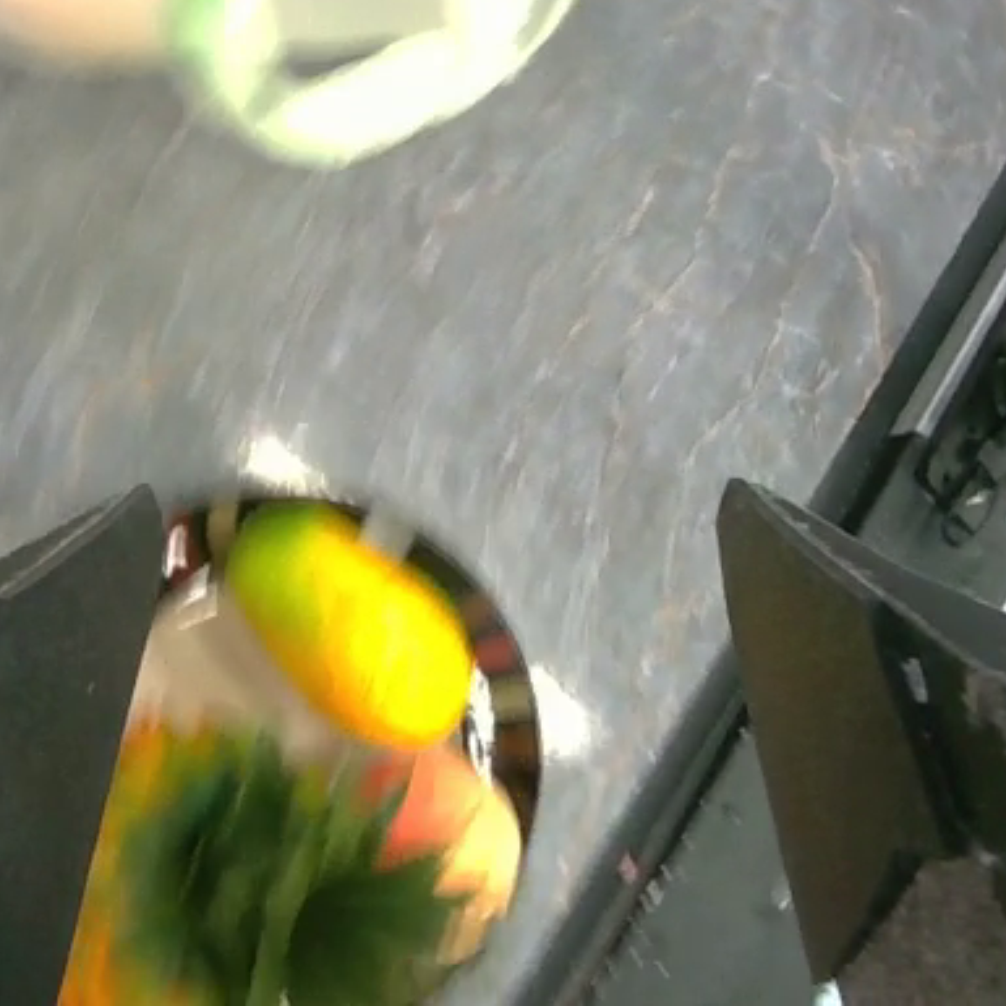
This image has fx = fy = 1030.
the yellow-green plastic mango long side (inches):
4.3
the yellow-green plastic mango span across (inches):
2.3
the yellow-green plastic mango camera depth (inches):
14.7
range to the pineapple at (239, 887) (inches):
10.9
